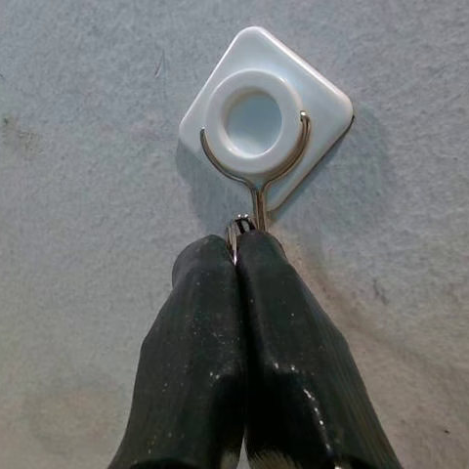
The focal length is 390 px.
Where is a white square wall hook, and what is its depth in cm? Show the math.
Location: (253, 97)
Endpoints: (209, 76), (317, 162)
Size in the image = √((317 − 209)² + (162 − 76)²) = 138 px
Real size ≈ 4.2 cm
Distance from the camera = focal length × real size ÷ size in the image = 390 × 4.2 ÷ 138 = 11.9 cm
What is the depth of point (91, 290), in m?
0.171
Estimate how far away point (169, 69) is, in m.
0.129
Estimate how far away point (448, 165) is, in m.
0.097
